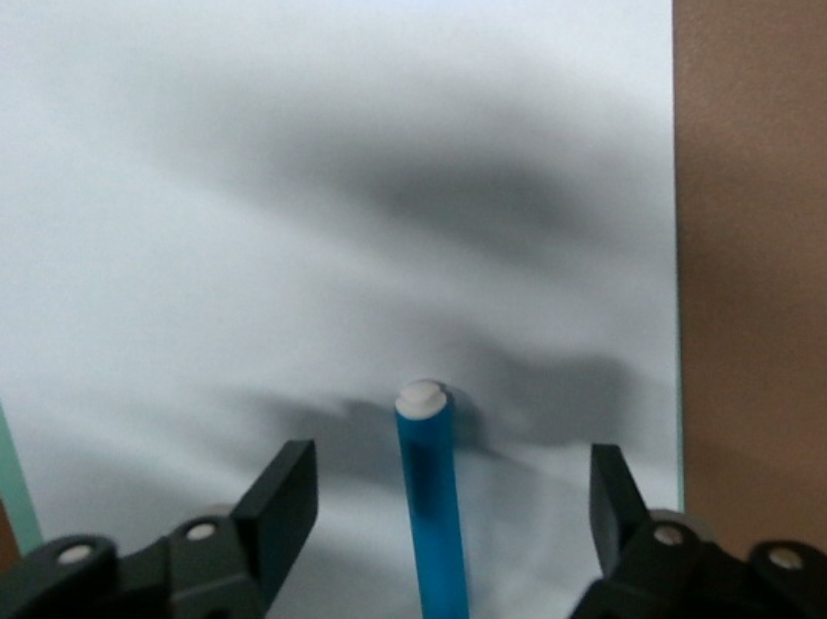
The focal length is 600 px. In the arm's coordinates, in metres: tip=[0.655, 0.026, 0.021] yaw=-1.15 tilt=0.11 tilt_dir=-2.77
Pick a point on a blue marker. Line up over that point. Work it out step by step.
Blue marker: pixel (427, 496)
Going straight down, the gripper lands at: (459, 444)
Gap right in the image ≈ -0.010 m
Gap up in the image ≈ -0.014 m
Image right, in the arm's axes = (cos(yaw), sin(yaw)) = (cos(-1.15), sin(-1.15)) = (0.408, -0.913)
Image up, in the arm's axes = (-sin(yaw), cos(yaw)) = (0.913, 0.408)
Move = gap right × image right + gap up × image up = -0.010 × (0.408, -0.913) + (-0.014) × (0.913, 0.408) = (-0.017, 0.003) m
New position = tip + move = (0.655, 0.026) + (-0.017, 0.003) = (0.638, 0.029) m
Distance to move = √((-0.017)² + 0.003²) = 0.017 m
Lined up before moving (within 0.02 m)? 0.017 < 0.02, so yes
